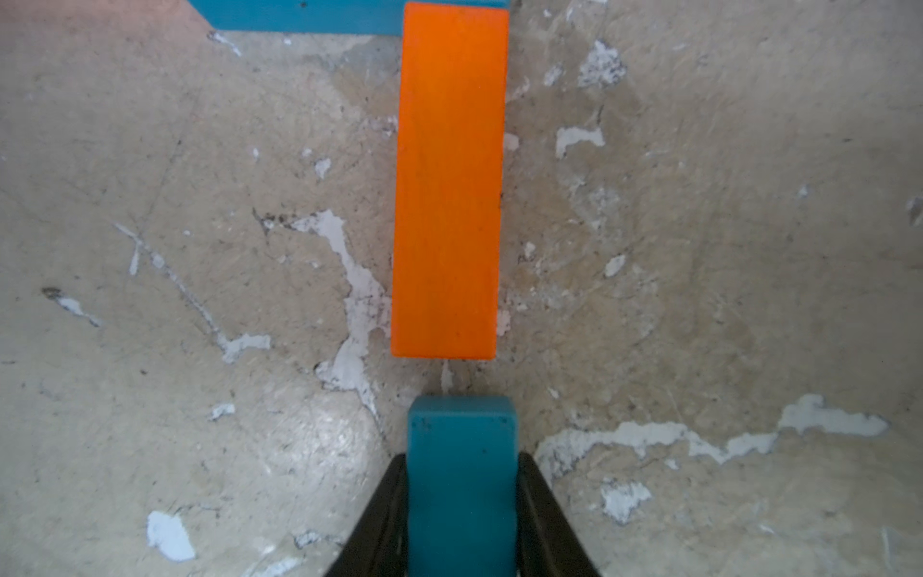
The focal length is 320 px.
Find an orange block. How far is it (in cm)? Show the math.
Location: (453, 61)
Edge pixels: (396, 178), (500, 182)
Apparent size = sqrt((500 - 396)^2 + (182 - 178)^2) = 104 px
Physical size: about 2.8 cm
Distance from the camera = focal length * physical size / apparent size = 320 * 2.8 / 104 = 8.6 cm
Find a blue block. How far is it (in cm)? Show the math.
Location: (463, 433)
Edge pixels: (408, 487), (515, 487)
Apparent size = 515 - 408 = 107 px
Physical size: about 2.8 cm
Distance from the camera = focal length * physical size / apparent size = 320 * 2.8 / 107 = 8.4 cm
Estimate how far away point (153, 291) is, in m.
0.100
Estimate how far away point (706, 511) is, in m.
0.104
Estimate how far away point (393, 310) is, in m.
0.087
